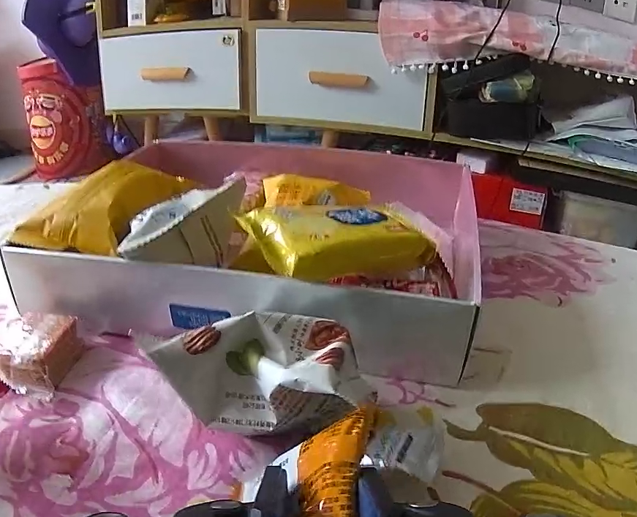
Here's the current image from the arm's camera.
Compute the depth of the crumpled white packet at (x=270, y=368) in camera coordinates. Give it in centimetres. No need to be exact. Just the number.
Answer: 18
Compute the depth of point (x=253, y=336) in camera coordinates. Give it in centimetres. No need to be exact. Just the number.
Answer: 19
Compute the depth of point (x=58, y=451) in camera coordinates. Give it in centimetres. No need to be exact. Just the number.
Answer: 20
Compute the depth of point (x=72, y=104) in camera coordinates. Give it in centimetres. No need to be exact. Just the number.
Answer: 136
